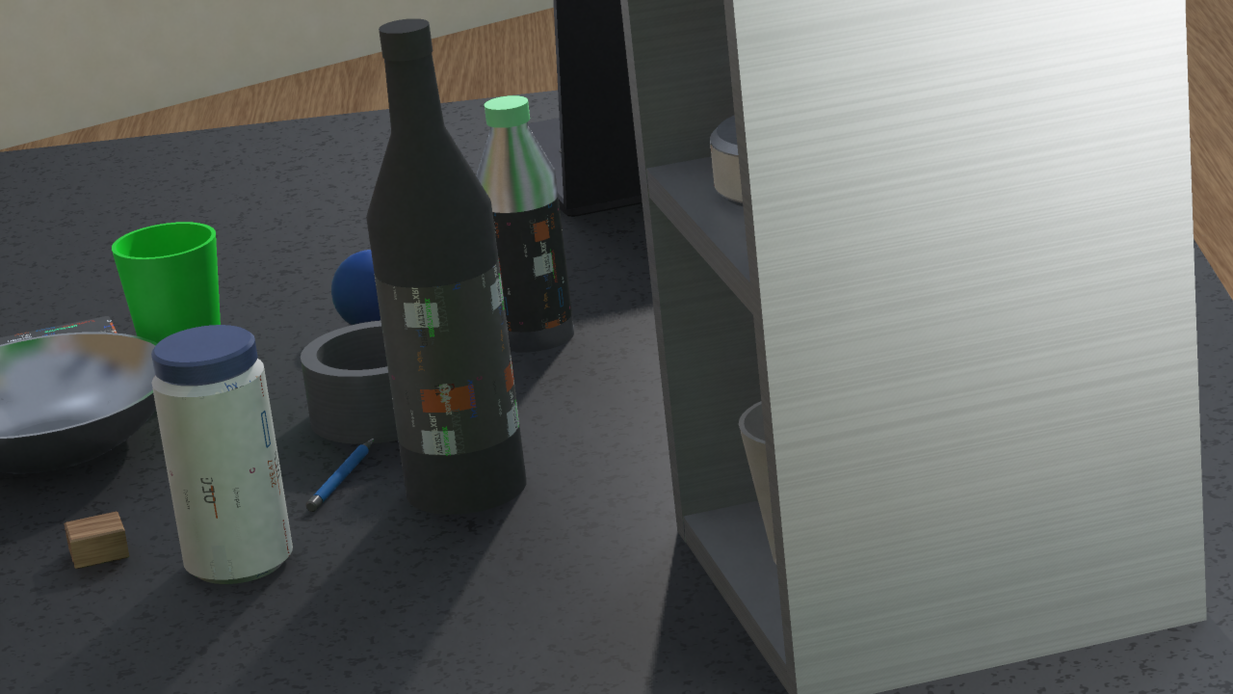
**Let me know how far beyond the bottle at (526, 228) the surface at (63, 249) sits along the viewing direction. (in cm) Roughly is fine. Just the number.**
34

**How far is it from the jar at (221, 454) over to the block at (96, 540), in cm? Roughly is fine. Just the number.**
13

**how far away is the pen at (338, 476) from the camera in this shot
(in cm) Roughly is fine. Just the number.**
191

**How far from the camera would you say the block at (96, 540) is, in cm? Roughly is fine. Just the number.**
183

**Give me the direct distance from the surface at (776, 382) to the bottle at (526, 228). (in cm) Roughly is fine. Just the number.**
57

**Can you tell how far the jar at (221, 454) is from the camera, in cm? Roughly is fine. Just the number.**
176

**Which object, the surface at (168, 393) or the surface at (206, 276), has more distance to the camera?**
surface at (206, 276)

